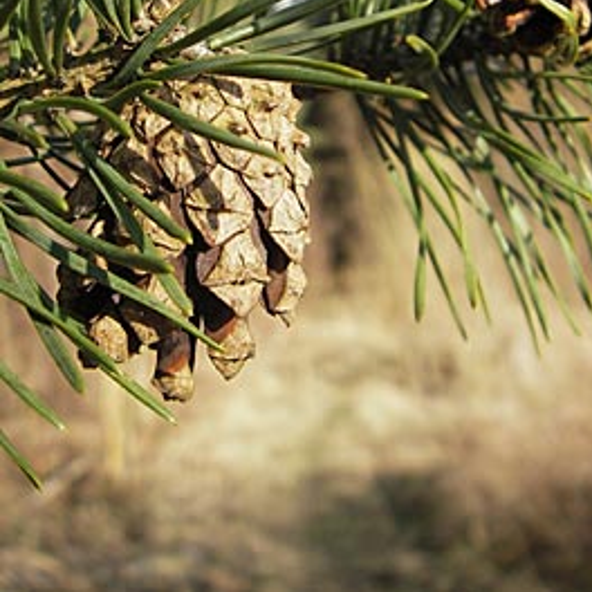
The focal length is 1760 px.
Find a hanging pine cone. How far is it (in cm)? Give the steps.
Position in the image: (214, 218)
Endpoints: (155, 384), (247, 79)
Size in the image = √((247 - 155)² + (384 - 79)²) = 319 px
Real size ≈ 4.8 cm
Depth = focal length · real size / size in the image = 1760 · 4.8 / 319 = 26.5 cm
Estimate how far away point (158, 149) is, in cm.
26.3
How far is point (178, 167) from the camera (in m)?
0.263
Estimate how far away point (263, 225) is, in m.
0.269
